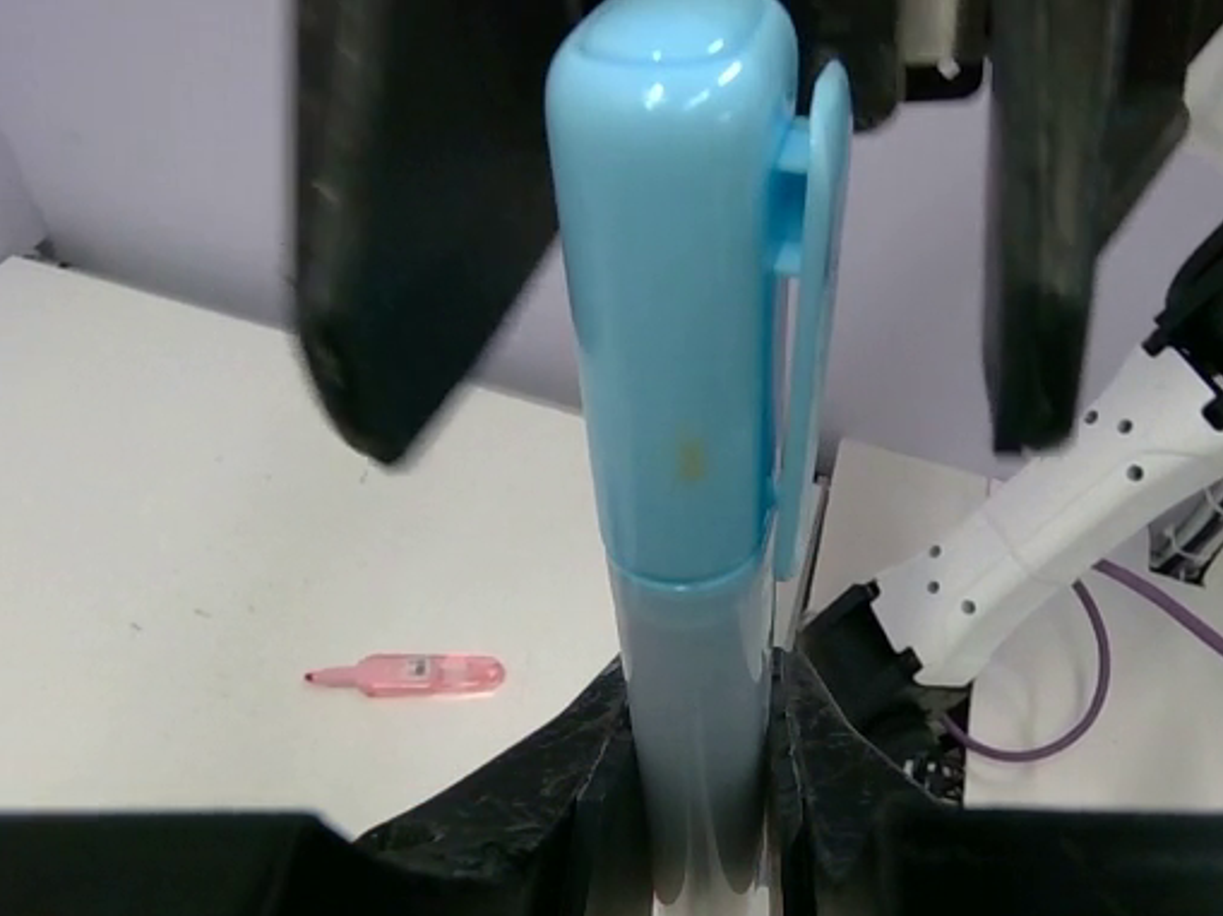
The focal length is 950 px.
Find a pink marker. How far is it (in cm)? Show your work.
Pixel: (407, 676)
Edges: (306, 675), (505, 675)
Size in the image = 505 - 306 = 199 px
Actual size: about 12.1 cm
Depth = focal length * actual size / size in the image = 950 * 12.1 / 199 = 57.8 cm
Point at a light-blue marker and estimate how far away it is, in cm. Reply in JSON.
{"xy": [688, 458], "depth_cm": 7.0}
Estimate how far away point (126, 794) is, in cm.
52.3
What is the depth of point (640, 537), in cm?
7.6
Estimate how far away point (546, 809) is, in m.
0.082
